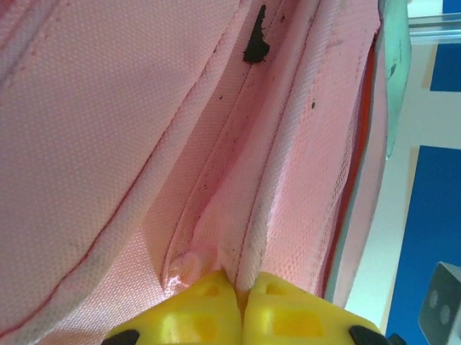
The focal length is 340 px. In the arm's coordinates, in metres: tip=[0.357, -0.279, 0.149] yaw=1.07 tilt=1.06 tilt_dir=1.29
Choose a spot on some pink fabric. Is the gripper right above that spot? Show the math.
Pink fabric: pixel (131, 133)
Spot straight below the gripper: (187, 273)
Offset right in the picture ≈ -0.016 m
Offset up in the picture ≈ 0.045 m
Picture right, in the arm's axes = (cos(yaw), sin(yaw)) = (cos(1.07), sin(1.07)) = (0.480, 0.877)
Picture up, in the arm's axes = (-sin(yaw), cos(yaw)) = (-0.877, 0.480)
Move = offset right × picture right + offset up × picture up = -0.016 × (0.480, 0.877) + 0.045 × (-0.877, 0.480) = (-0.047, 0.008) m
New position = tip + move = (0.357, -0.279) + (-0.047, 0.008) = (0.310, -0.271) m
Length of the move = √((-0.047)² + 0.008²) = 0.048 m
Lined up (within 0.02 m)? 0.048 ≥ 0.02, so no
